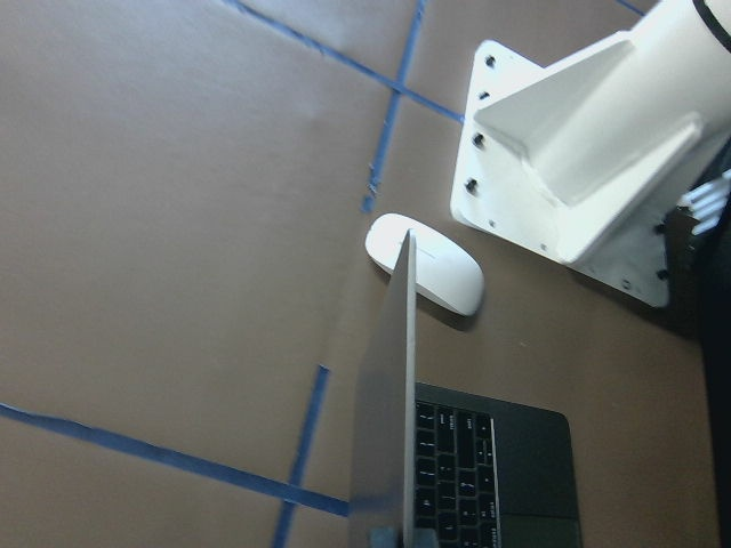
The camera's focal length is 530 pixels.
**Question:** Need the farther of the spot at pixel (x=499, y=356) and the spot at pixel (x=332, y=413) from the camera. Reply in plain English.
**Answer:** Seen from the camera, of the spot at pixel (x=499, y=356) and the spot at pixel (x=332, y=413) the further one is the spot at pixel (x=499, y=356).

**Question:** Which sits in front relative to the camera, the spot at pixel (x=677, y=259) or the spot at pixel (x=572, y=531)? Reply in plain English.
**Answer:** Of the spot at pixel (x=572, y=531) and the spot at pixel (x=677, y=259), the one nearer the lens is the spot at pixel (x=572, y=531).

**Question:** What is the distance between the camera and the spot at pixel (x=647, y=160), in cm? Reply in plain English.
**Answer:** The spot at pixel (x=647, y=160) sits 47.2 cm from the camera.

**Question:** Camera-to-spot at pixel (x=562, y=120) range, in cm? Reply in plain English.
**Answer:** The camera sees the spot at pixel (x=562, y=120) at a depth of 51.4 cm.

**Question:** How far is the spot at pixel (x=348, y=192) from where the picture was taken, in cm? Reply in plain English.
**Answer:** The z-distance from the camera to the spot at pixel (x=348, y=192) is 47.3 cm.

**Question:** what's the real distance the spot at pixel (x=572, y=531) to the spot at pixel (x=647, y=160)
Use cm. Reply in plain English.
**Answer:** distance from the spot at pixel (x=572, y=531) to the spot at pixel (x=647, y=160) is roughly 32.2 cm

